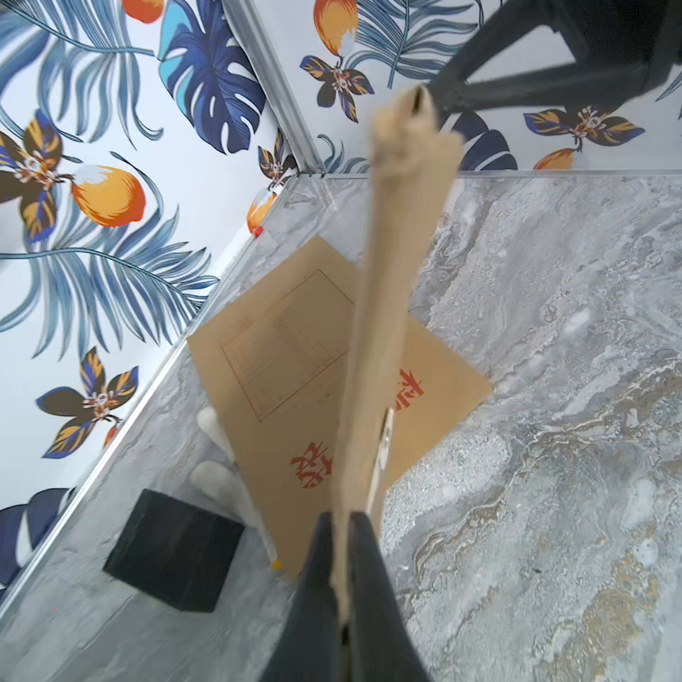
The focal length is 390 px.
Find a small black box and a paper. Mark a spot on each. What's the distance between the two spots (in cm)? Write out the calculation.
Small black box: at (172, 553), depth ≈ 32.8 cm
Paper: at (269, 350), depth ≈ 46.6 cm
Offset in the image plane ≈ 15.8 cm
Depth offset = 46.6 - 32.8 = 13.8 cm
Straight-line distance = √(offset in the image plane² + depth offset²) = √(15.8² + 13.8²) = 21.0 cm
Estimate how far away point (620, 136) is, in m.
0.488
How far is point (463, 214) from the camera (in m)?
0.504
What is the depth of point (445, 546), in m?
0.304
